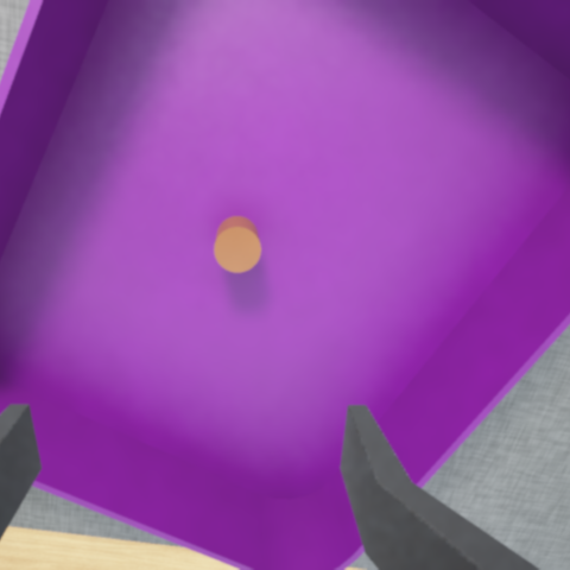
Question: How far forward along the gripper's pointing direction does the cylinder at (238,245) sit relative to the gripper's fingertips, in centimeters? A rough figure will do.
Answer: 12 cm.

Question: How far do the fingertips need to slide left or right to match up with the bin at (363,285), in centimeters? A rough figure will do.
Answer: Right 8 cm.

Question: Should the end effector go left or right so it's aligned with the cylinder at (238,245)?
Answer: Right.

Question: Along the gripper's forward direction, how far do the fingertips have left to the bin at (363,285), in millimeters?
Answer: 146 mm.

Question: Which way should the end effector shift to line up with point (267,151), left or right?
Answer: Right.

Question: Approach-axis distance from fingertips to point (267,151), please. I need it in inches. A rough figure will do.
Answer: 6 in.

